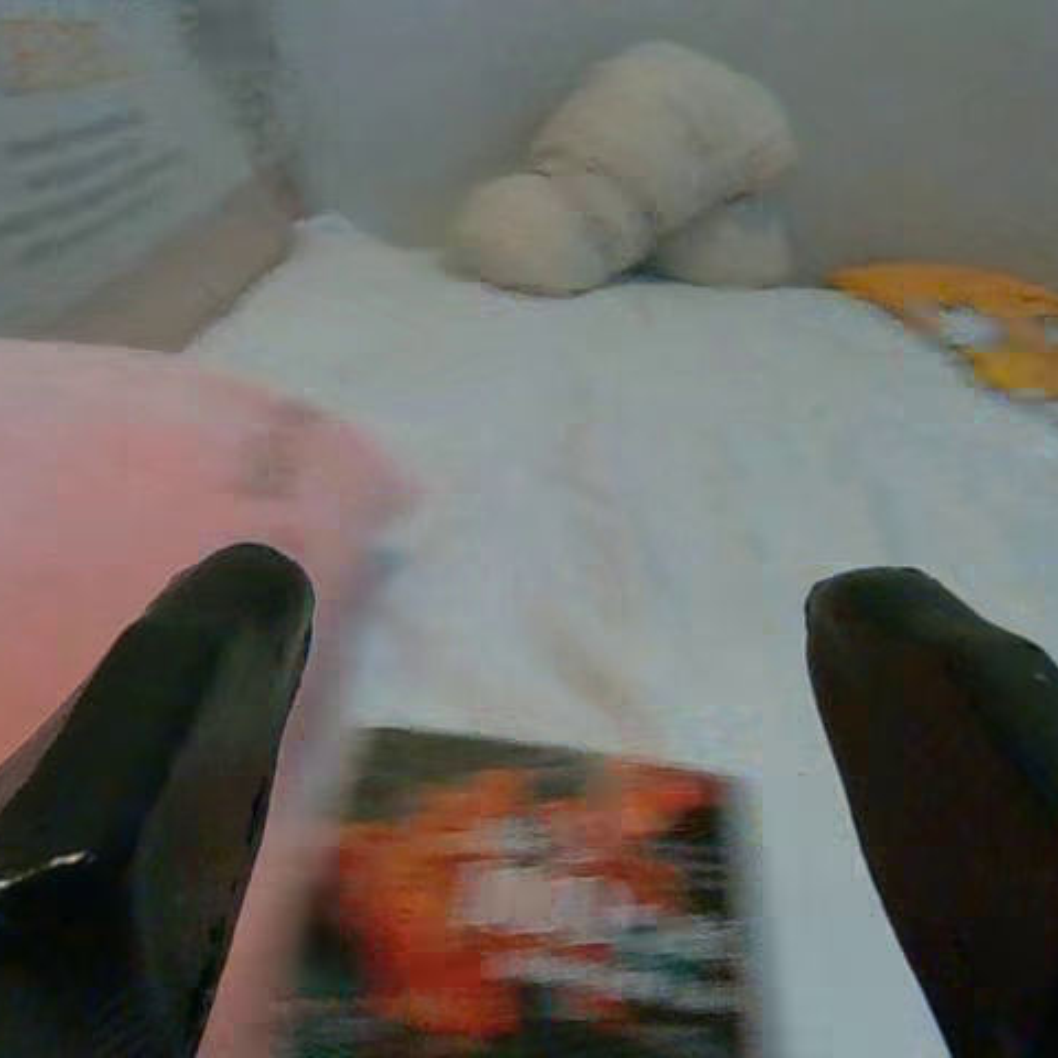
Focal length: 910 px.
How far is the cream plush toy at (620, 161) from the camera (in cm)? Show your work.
Physical size ~ 23.5 cm
Edge pixels: (616, 57), (625, 269)
Size in the image = sqrt((625 - 616)**2 + (269 - 57)**2) = 212 px
Depth = focal length * physical size / size in the image = 910 * 23.5 / 212 = 100.9 cm
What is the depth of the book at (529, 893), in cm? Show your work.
Physical size ~ 14.3 cm
Edge pixels: (314, 893), (739, 893)
Size in the image = 739 - 314 = 425 px
Depth = focal length * physical size / size in the image = 910 * 14.3 / 425 = 30.6 cm
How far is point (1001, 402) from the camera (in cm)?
85.7
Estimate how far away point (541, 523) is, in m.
0.538
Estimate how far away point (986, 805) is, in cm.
6.9
